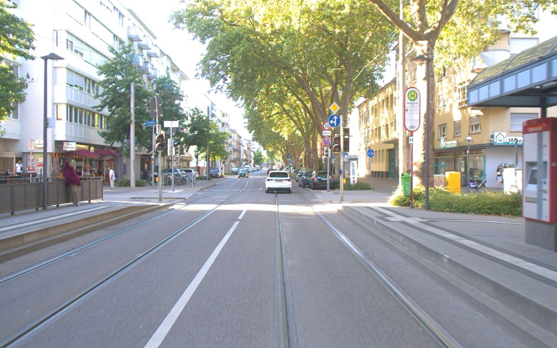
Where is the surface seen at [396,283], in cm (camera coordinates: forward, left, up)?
(689, -163, -144)

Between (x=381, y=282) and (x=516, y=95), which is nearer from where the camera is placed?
(x=381, y=282)

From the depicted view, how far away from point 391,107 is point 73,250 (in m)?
62.9

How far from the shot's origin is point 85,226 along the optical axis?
40.5 feet

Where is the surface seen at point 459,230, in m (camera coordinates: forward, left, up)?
(9.90, -3.61, -1.07)

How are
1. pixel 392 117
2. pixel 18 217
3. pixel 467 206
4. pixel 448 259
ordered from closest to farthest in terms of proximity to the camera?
pixel 448 259 < pixel 18 217 < pixel 467 206 < pixel 392 117

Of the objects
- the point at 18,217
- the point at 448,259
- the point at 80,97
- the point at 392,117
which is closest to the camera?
the point at 448,259

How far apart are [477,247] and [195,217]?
10.3 meters

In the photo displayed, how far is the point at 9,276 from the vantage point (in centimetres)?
747

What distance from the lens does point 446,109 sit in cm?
4647

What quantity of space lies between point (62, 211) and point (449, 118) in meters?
38.1

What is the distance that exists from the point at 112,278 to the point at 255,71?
30914mm

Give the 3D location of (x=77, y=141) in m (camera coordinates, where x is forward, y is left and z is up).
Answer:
(40.78, 16.30, 2.50)

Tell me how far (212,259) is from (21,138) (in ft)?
114

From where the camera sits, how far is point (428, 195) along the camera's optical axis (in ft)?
55.3

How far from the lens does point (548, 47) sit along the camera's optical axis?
631cm

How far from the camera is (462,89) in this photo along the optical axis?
139ft

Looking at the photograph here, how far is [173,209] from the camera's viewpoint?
19.5 metres

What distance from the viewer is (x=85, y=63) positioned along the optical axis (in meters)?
42.4

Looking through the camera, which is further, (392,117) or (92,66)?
(392,117)

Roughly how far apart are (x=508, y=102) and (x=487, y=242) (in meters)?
2.35

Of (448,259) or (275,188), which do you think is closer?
(448,259)

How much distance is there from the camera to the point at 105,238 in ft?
37.8
